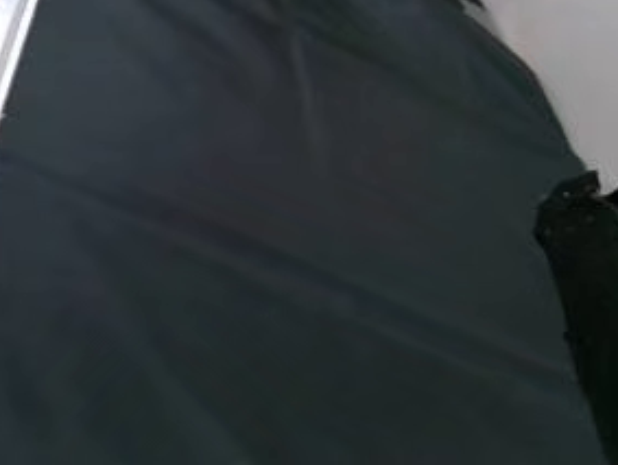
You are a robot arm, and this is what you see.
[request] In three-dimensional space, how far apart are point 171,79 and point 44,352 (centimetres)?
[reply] 15.6
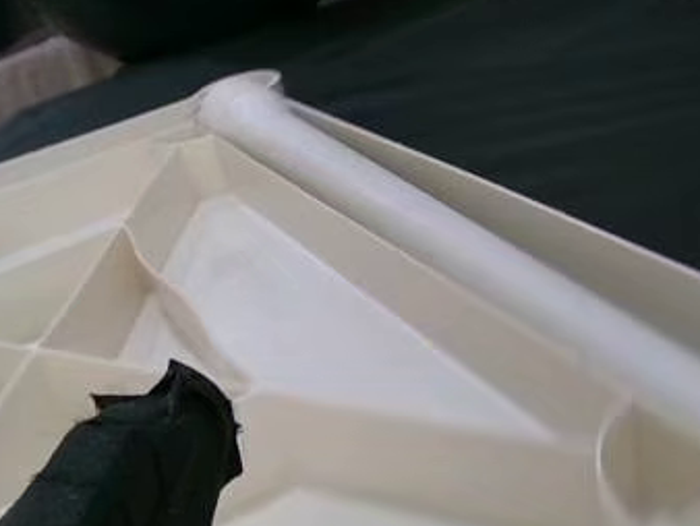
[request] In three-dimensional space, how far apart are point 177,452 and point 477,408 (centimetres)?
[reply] 15.1
